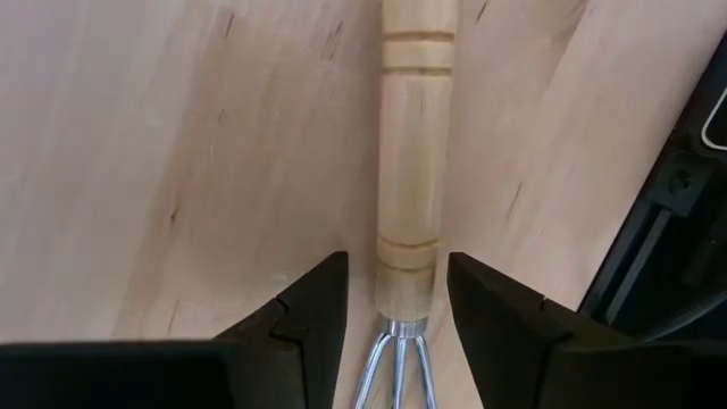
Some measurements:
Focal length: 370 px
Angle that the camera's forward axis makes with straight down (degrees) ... 21 degrees
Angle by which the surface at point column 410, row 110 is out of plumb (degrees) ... 71 degrees
